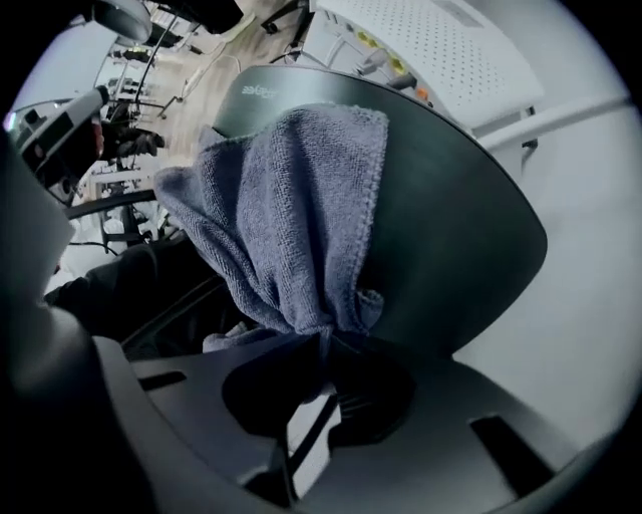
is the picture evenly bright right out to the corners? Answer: no, the corners are black
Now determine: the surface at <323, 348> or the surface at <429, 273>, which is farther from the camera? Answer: surface at <323, 348>
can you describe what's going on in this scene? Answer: a gripper is holding a fuzzy grey-blue cloth against a dark, smooth, curved object. behind it there's a white device with lots of small holes and some colourful ports, next to a pale surface. off to the left you can see a cluttered room with a light wood-look floor.
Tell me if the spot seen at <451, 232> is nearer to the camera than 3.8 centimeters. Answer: No.
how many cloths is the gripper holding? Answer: the gripper is holding one cloth.
